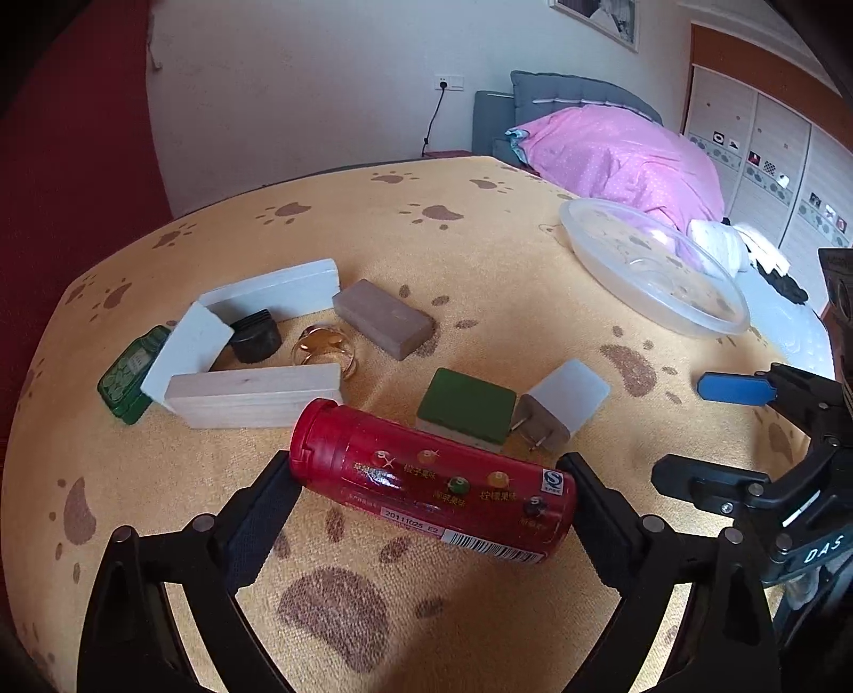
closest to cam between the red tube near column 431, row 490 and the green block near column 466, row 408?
The red tube.
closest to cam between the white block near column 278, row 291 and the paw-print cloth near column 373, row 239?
The white block.
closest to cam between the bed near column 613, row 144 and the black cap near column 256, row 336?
The black cap.
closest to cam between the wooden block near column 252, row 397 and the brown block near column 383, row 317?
The wooden block.
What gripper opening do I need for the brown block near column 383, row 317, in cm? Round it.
3 centimeters.
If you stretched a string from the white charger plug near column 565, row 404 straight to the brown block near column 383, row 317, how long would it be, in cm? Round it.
11 centimeters.
